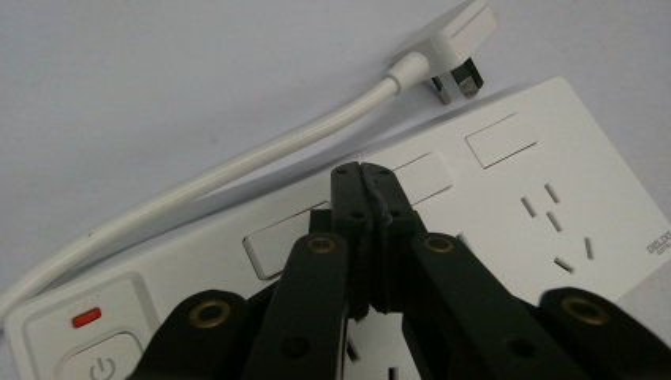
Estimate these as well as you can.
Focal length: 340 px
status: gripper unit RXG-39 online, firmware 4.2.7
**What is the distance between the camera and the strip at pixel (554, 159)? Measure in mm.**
132

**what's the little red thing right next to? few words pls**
the round-cornered power button

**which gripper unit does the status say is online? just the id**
RXG-39

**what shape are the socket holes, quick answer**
narrow slots

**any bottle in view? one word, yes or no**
no

